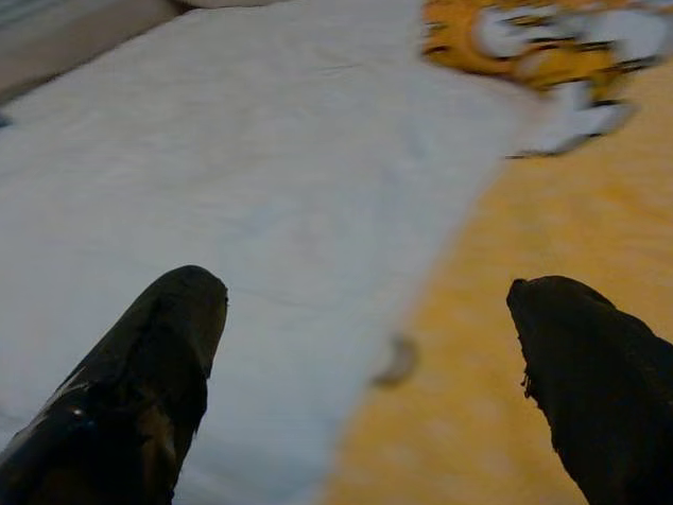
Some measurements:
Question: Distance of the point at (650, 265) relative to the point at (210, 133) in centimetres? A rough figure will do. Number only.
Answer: 48

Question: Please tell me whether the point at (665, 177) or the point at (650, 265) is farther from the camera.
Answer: point at (665, 177)

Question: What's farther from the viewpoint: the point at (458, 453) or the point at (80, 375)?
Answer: point at (458, 453)

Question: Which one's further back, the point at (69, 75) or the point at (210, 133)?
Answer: point at (69, 75)

